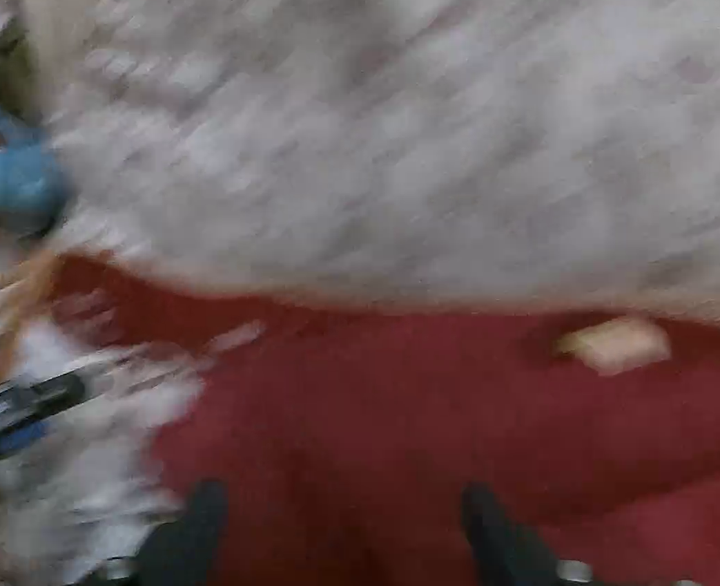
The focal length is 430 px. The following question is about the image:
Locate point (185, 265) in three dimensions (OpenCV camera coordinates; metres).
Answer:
(-0.197, -0.037, 0.455)

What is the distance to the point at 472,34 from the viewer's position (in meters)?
0.25

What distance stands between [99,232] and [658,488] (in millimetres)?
678

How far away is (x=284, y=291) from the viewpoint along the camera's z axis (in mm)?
397

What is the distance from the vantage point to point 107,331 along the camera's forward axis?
42.5 cm

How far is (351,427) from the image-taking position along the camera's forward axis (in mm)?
217

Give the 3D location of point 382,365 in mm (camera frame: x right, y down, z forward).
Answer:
(14, 43, 253)

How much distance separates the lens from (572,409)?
0.601 feet

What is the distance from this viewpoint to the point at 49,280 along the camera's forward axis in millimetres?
449

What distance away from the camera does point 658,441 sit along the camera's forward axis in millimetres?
153

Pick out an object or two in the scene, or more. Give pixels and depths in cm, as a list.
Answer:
- plain red garment (384, 450): 20.1 cm
- tan label (612, 338): 20.1 cm

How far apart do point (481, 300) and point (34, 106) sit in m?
1.25

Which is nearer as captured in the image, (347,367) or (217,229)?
(347,367)

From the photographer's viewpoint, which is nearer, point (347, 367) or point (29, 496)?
point (347, 367)

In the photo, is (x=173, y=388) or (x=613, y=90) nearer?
(x=613, y=90)

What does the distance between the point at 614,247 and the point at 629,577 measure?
19.5cm

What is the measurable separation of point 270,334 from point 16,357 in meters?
0.33

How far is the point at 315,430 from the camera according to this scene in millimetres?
219
